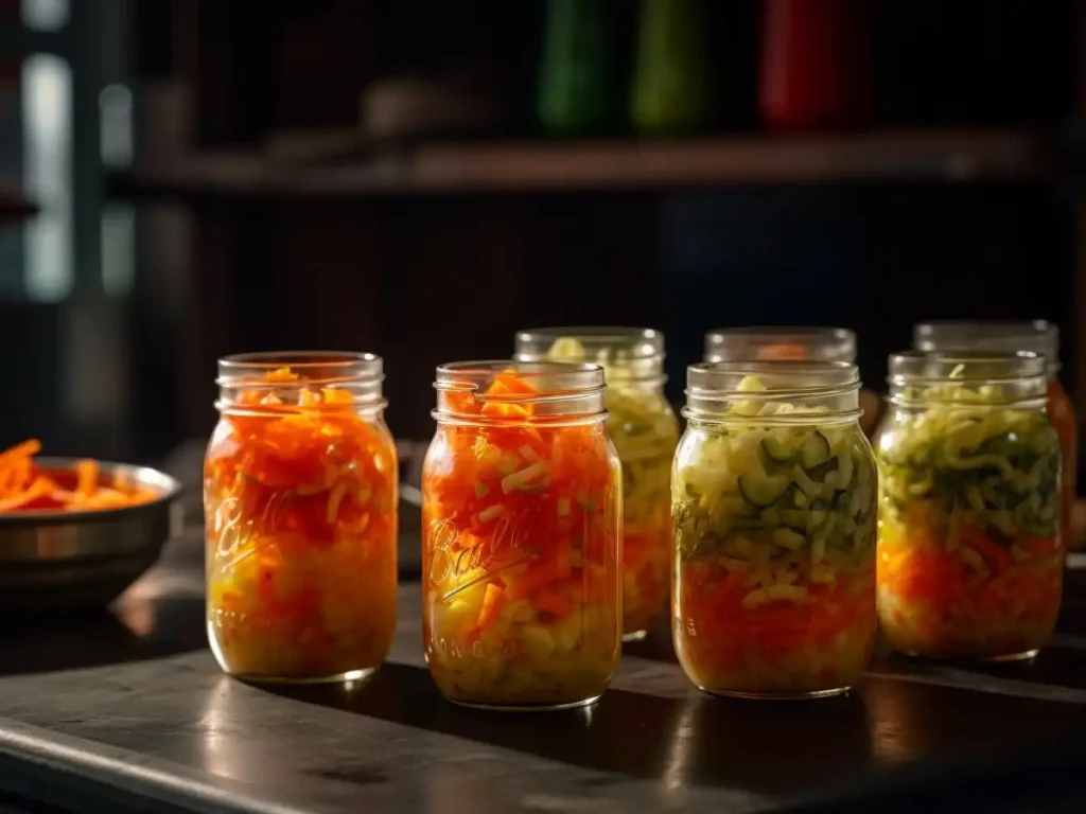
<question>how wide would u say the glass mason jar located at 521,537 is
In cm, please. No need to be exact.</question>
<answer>Approximately 8cm.</answer>
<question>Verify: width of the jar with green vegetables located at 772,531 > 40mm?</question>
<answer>Yep.</answer>
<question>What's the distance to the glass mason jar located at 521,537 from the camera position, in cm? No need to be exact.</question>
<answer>Approximately 108cm.</answer>
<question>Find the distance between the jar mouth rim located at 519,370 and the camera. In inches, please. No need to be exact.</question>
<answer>Approximately 44in.</answer>
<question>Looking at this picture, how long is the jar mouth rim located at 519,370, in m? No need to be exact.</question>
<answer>Approximately 0.06m.</answer>
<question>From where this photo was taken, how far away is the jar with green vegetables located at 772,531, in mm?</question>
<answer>Approximately 1087mm.</answer>
